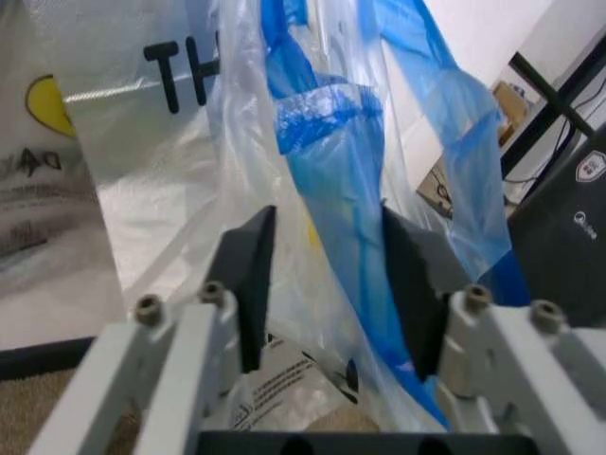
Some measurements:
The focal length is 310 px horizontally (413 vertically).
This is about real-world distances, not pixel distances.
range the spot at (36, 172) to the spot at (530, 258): 721 mm
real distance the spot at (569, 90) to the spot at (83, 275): 1259 mm
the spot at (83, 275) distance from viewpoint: 316 mm
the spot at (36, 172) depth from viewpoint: 248 mm
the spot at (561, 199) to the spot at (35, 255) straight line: 758 mm
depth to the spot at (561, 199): 547 mm
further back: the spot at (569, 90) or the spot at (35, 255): The spot at (569, 90)
